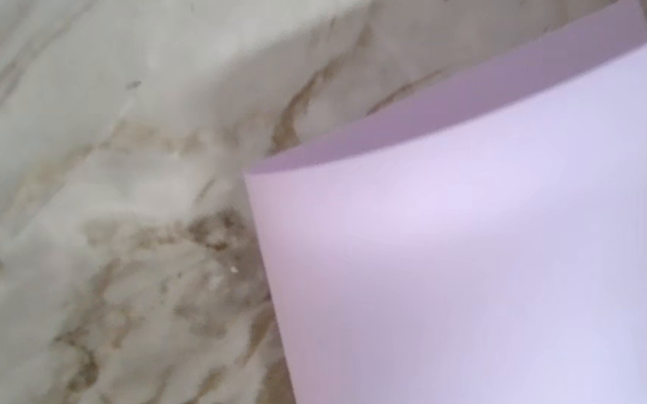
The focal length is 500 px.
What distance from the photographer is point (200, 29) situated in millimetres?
106

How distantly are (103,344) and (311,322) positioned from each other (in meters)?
0.043

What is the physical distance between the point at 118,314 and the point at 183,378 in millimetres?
18

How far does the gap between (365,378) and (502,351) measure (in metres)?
0.029

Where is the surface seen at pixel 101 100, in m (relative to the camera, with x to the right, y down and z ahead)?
(-0.044, -0.018, 0.103)

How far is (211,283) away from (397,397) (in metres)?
0.045

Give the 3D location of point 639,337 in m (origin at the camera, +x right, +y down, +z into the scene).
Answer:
(0.067, 0.027, 0.107)

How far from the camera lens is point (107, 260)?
0.100m

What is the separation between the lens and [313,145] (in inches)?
4.16

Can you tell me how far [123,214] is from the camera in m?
0.101

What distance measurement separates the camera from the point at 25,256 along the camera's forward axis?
0.098 meters

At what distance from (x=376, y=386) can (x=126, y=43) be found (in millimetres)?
82

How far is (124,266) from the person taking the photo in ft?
0.329

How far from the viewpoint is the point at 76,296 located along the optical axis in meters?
0.099

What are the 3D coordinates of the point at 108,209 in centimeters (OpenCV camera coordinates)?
(-4.4, 0.2, 10.1)

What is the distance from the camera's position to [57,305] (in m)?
0.098

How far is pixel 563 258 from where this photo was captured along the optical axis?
107 millimetres

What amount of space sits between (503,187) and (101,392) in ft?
0.302
